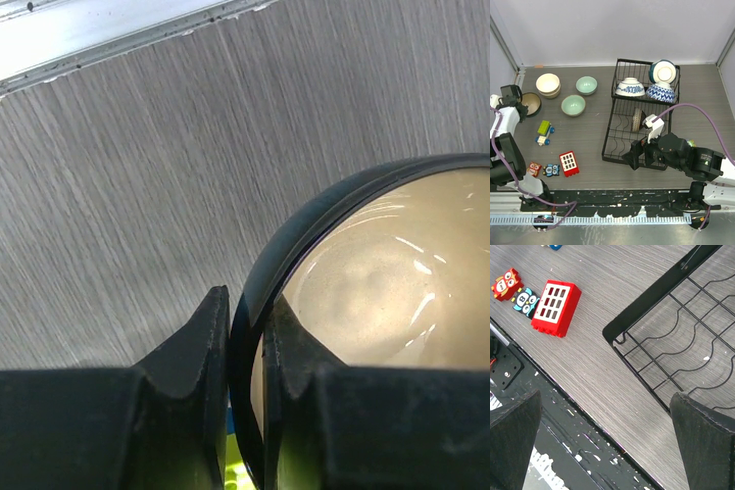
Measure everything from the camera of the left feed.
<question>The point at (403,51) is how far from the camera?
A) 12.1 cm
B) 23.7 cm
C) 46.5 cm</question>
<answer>B)</answer>
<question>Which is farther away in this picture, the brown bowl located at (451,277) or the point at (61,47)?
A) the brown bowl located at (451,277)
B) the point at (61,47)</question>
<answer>B)</answer>
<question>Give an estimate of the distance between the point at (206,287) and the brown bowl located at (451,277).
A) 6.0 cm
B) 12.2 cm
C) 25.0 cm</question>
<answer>B)</answer>
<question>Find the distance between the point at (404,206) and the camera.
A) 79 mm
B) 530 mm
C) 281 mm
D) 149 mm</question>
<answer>D)</answer>
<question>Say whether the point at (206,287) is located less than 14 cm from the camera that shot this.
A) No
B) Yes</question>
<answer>A)</answer>
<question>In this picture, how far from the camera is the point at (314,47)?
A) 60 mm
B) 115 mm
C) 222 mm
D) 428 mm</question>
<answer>C)</answer>
